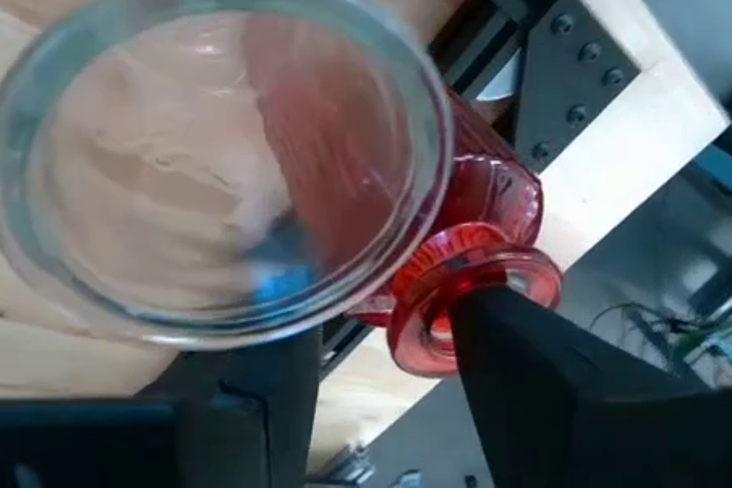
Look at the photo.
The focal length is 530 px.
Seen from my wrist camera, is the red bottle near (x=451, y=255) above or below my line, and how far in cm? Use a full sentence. In tool coordinates, the vertical delta from the gripper's pointing axis to the red bottle near (x=451, y=255) is 1.0 cm up.
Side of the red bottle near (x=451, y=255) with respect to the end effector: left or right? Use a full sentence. To grasp the red bottle near (x=451, y=255), the jaws have to slide right.
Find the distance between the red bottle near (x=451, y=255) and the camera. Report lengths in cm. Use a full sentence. The distance between the lens and the red bottle near (x=451, y=255) is 10.1 cm.
